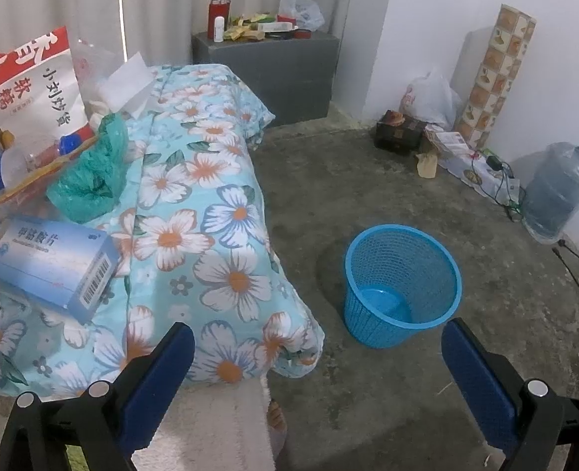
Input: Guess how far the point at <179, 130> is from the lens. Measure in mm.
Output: 371 millimeters.
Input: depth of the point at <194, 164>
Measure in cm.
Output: 32.5 centimeters.
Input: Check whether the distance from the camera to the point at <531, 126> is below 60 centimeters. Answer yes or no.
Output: No.
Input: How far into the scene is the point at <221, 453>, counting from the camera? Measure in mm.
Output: 187 millimeters.
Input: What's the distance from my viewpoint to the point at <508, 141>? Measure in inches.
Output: 45.9 inches.
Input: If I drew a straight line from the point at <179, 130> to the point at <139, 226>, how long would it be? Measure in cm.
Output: 17.1 centimeters.
